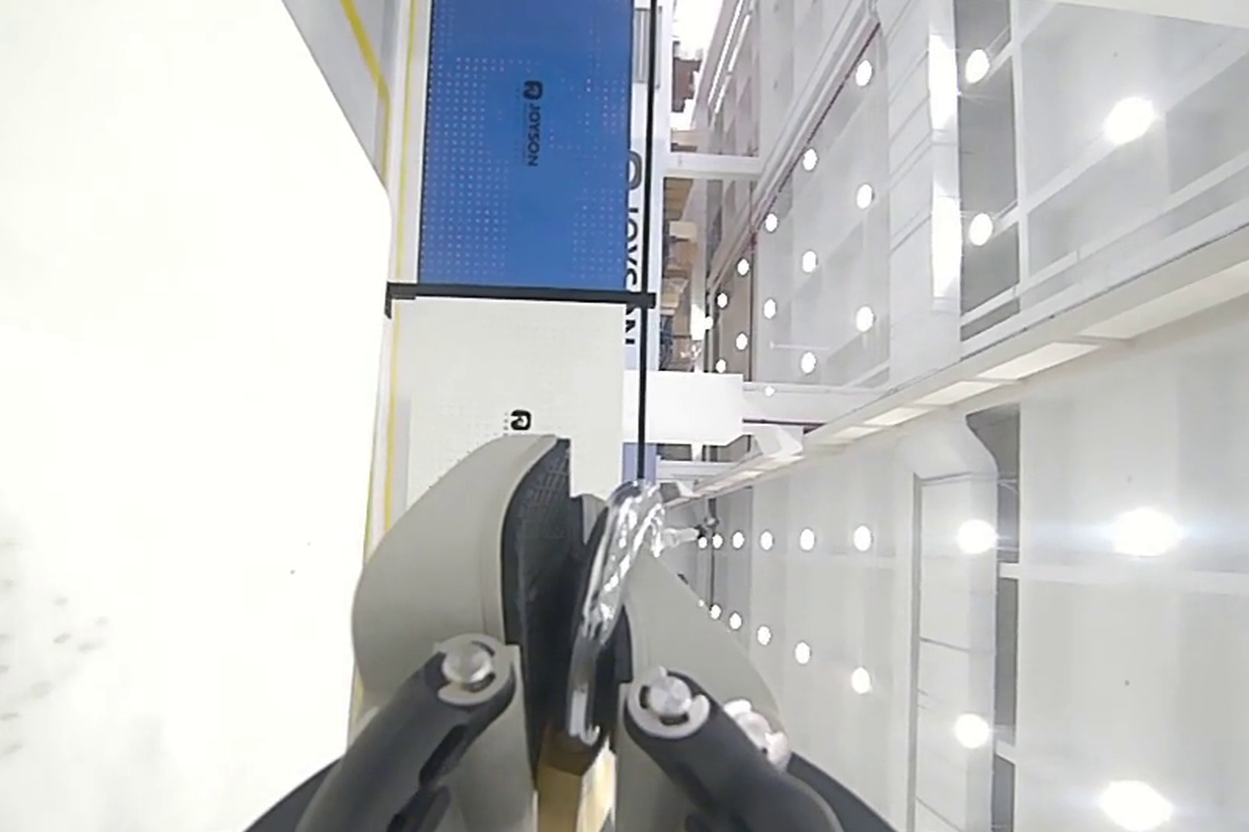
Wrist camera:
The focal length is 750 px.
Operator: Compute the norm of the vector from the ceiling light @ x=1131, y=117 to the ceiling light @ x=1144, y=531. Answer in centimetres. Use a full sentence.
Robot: The real-world distance between the ceiling light @ x=1131, y=117 and the ceiling light @ x=1144, y=531 is approximately 217.9cm.
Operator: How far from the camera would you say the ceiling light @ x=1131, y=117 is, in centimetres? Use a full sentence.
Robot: From the viewpoint of this photo, the ceiling light @ x=1131, y=117 is 371.5cm away.
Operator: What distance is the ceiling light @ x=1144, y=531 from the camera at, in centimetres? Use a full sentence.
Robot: The range from the camera to the ceiling light @ x=1144, y=531 is 383.8cm.
